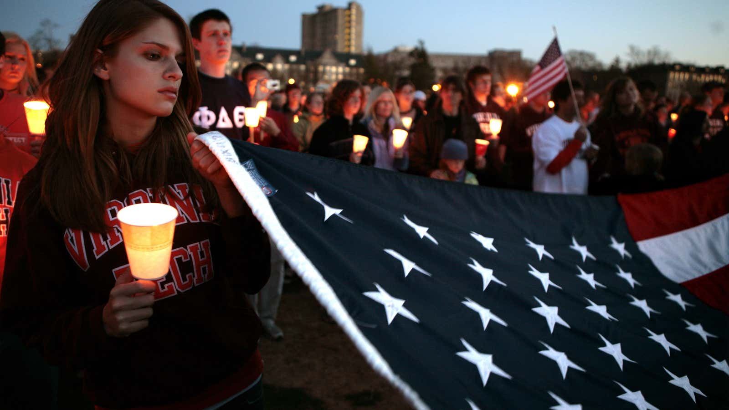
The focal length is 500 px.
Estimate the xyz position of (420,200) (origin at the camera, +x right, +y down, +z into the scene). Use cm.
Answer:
(29, -2, 257)

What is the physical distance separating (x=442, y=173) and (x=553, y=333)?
325 centimetres

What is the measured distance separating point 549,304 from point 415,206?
79cm

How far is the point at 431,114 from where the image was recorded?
6.34 metres

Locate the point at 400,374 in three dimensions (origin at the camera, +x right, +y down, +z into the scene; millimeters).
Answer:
(100, 465, 1369)

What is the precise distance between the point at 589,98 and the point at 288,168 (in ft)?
35.1

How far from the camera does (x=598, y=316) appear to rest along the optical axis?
8.23ft

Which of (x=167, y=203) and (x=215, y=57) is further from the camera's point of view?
(x=215, y=57)

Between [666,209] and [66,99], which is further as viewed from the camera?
[666,209]

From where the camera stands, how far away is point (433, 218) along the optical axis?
8.16 feet

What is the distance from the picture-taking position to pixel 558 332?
7.30 feet

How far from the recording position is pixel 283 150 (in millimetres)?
2023

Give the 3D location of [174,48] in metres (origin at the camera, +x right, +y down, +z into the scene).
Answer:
(-0.65, -0.54, 1.71)

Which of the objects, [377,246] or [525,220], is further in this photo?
[525,220]

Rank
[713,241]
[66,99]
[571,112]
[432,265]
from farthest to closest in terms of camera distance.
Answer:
1. [571,112]
2. [713,241]
3. [432,265]
4. [66,99]

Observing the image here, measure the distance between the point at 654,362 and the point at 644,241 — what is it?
1.64 meters

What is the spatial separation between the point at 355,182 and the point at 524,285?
0.97 m

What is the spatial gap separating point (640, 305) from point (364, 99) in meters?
4.79

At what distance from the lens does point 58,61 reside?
1.70 m

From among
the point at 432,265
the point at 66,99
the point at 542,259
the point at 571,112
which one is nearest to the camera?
the point at 66,99

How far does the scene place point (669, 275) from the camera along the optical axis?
3.45 meters

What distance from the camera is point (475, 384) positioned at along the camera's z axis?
161 cm

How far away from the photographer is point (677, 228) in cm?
394
